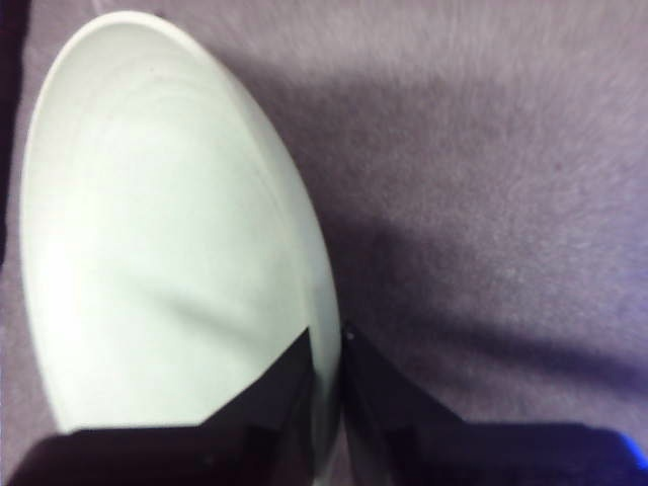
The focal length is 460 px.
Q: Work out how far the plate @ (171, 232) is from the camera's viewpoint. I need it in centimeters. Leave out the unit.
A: 20.0
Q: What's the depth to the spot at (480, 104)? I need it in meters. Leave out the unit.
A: 0.155
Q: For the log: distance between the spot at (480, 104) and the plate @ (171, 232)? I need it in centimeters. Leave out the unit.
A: 13.4
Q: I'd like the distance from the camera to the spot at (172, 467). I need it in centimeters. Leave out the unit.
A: 5.2
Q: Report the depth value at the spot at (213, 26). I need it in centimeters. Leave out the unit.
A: 21.1
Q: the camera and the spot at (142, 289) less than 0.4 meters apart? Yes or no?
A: Yes
